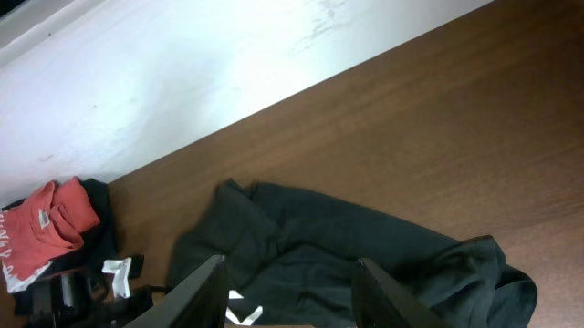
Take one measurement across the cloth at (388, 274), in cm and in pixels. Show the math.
Real size ≈ 64.4 cm
Edges: (178, 239), (535, 300)
Size in pixels = sqrt((535 - 178)^2 + (300 - 239)^2) = 362 px
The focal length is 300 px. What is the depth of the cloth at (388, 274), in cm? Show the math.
Distance from the camera = focal length * real size / size in pixels = 300 * 64.4 / 362 = 53.4 cm
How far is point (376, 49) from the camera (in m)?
0.638
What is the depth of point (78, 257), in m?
0.674
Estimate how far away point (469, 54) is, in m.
0.580
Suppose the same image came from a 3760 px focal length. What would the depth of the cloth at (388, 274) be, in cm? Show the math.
Distance from the camera = focal length * real size / size in pixels = 3760 * 64.4 / 362 = 668.9 cm
